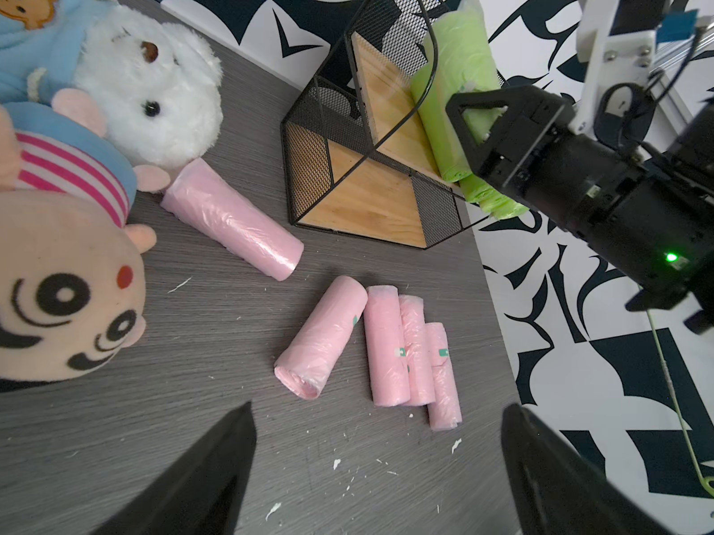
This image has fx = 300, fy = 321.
(1) Between the pink roll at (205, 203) and the image centre, which has the smaller pixel x-coordinate, the object or the centre?
Solution: The object
(2) First claim: the plush doll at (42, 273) is closer to the camera than the pink roll. Second claim: the pink roll is closer to the camera than the plush doll. Which should be rejected, the first claim or the second claim?
Solution: The second claim
(3) Which fits the blank to make this true, closer to or farther from: 'the plush doll is ___ the camera than the pink roll'?
Solution: Closer to
